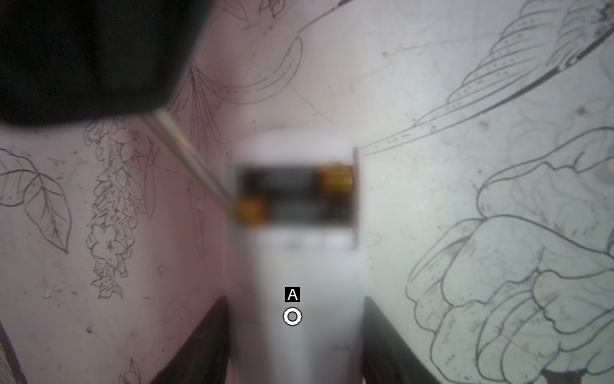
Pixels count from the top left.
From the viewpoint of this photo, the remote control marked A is 0.08 meters away.
